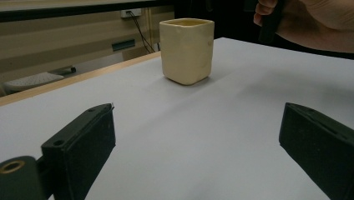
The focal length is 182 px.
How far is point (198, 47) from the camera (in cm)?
31.3
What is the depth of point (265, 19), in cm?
28.9
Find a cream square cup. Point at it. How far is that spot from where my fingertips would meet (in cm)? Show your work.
Where the fingertips would meet: pixel (192, 112), depth ≈ 11.4 cm
Cream square cup: pixel (186, 49), depth ≈ 30.6 cm
Ahead = object depth - fingertip depth = 30.6 - 11.4 = 19.2 cm
Right of the fingertips ≈ 0.6 cm
Down from the fingertips ≈ -9.3 cm
Straight-line distance = √(ahead² + right² + down²) = √(19.2² + 0.6² + (-9.3)²) = 21.3 cm
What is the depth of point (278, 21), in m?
0.289
